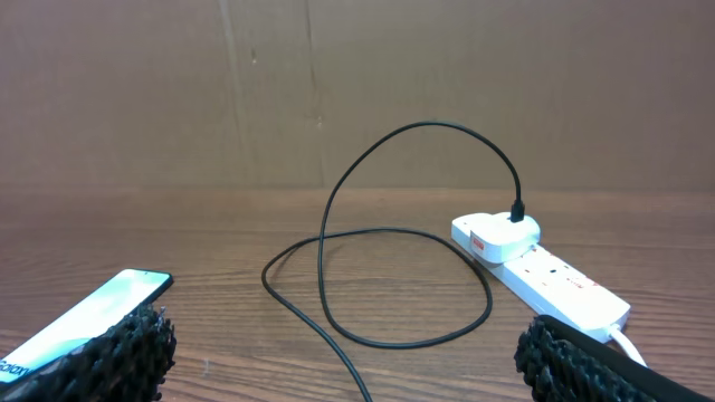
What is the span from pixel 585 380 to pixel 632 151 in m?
0.615

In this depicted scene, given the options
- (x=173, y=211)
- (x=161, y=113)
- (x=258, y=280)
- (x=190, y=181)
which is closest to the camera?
(x=258, y=280)

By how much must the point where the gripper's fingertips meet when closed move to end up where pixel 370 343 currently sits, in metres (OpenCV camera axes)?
(0.015, 0.094, 0.229)

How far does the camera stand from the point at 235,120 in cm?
63.8

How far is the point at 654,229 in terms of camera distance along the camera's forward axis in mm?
461

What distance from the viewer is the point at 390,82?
1.865 ft

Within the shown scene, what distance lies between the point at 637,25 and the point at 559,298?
408mm

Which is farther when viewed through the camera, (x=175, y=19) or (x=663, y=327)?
(x=175, y=19)

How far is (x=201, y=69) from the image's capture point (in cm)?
61.2

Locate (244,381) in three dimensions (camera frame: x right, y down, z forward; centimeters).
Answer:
(-9.1, 15.1, 29.9)

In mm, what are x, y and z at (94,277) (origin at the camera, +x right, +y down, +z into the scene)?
(-324, 97, 448)

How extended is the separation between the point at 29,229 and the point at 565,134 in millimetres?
863

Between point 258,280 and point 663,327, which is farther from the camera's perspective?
point 258,280

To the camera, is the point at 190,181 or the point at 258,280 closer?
the point at 258,280

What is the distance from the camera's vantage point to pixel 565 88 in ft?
1.732

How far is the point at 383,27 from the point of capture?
538mm

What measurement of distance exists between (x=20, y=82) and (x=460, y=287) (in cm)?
86.3

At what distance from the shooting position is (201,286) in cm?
41.7

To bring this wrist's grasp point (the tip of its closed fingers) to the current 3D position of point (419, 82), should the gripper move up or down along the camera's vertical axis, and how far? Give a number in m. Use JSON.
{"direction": "up", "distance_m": 0.217}

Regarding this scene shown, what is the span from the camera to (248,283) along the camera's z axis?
418 millimetres

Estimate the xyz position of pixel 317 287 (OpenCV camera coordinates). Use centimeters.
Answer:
(-4.0, 9.8, 40.4)

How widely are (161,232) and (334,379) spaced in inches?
15.01

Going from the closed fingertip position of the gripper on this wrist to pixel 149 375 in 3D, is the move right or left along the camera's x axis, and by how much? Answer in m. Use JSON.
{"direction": "left", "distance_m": 0.048}

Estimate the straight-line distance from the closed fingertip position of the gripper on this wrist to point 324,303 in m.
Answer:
0.291

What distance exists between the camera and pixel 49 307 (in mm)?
400

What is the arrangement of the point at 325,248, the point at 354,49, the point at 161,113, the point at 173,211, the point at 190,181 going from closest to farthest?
the point at 325,248
the point at 354,49
the point at 173,211
the point at 161,113
the point at 190,181

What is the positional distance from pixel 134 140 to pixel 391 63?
0.506m
